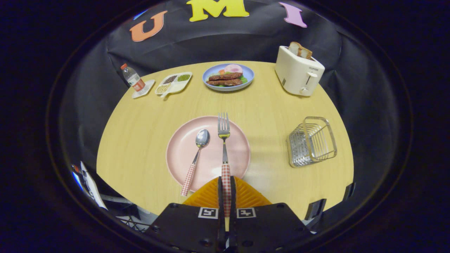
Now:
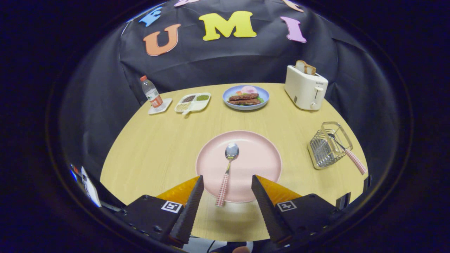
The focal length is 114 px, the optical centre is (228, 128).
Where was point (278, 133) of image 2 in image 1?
[257, 119]
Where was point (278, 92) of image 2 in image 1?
[267, 72]
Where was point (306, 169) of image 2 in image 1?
[280, 164]
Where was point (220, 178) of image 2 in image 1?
[187, 167]
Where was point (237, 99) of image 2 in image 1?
[216, 79]
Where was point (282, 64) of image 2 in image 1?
[276, 44]
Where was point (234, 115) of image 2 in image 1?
[212, 96]
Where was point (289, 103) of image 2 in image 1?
[277, 84]
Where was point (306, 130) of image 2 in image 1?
[290, 119]
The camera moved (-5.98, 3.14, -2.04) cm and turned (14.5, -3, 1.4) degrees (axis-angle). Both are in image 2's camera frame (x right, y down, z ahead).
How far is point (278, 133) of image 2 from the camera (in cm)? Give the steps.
Same point in image 1: (257, 119)
Lens distortion: too large to triangulate
Depth by eye ≈ 33.1 cm
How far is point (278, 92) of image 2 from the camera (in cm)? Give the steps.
Same point in image 1: (267, 72)
Lens distortion: too large to triangulate
Depth by eye ≈ 51.1 cm
